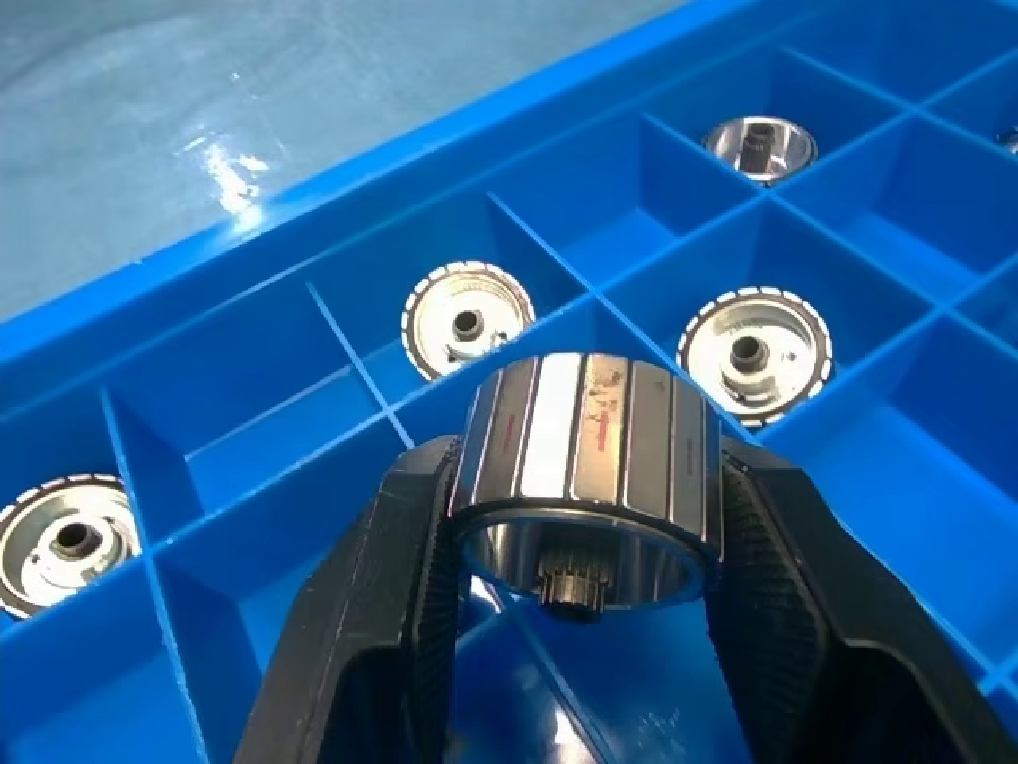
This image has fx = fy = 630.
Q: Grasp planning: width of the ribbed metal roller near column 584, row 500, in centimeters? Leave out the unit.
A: 3.3
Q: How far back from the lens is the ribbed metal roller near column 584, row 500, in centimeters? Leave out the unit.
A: 7.0
